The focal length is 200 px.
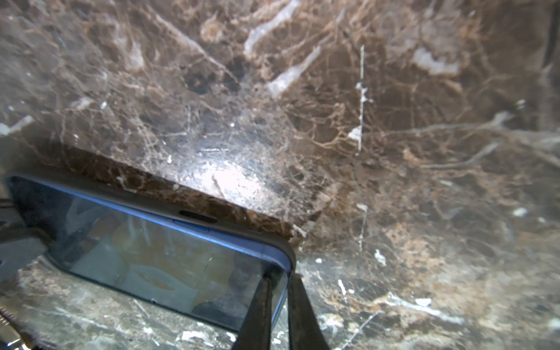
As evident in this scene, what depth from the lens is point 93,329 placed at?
167 millimetres

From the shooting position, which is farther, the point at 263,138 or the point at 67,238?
the point at 67,238

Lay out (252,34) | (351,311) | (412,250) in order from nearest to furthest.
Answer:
(252,34) → (412,250) → (351,311)

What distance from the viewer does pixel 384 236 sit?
9.2 centimetres

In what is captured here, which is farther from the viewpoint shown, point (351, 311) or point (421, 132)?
point (351, 311)

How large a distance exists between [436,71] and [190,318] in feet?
0.605

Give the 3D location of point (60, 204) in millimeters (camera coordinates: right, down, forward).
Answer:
(-119, 15, 106)

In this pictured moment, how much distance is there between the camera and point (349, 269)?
0.335 ft

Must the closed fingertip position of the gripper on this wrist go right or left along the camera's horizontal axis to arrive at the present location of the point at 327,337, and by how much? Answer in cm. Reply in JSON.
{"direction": "right", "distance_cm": 3.1}

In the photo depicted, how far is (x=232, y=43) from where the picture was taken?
73 millimetres

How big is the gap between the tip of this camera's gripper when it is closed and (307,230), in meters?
0.028

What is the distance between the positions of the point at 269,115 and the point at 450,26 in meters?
0.065

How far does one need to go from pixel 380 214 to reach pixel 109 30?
134 mm

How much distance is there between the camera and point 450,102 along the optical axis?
0.069m

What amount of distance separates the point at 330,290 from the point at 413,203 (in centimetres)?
6.3

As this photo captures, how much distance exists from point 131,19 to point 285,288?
131 millimetres

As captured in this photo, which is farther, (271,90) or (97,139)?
(97,139)

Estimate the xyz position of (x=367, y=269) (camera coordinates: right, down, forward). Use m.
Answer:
(0.045, 0.046, 0.101)

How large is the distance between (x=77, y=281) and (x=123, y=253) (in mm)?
69

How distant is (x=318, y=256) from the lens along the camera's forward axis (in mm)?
102

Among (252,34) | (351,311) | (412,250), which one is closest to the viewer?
(252,34)

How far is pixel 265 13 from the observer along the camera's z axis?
6.8 cm

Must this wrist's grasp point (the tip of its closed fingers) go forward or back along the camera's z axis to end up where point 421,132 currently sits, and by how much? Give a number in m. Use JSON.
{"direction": "back", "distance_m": 0.020}

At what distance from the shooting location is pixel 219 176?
0.094 meters

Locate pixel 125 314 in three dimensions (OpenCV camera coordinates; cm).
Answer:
(-12.0, 10.2, 15.1)

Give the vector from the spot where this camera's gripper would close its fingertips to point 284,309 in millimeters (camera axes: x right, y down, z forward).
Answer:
(4, 28, 26)

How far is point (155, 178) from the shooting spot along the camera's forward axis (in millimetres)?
101
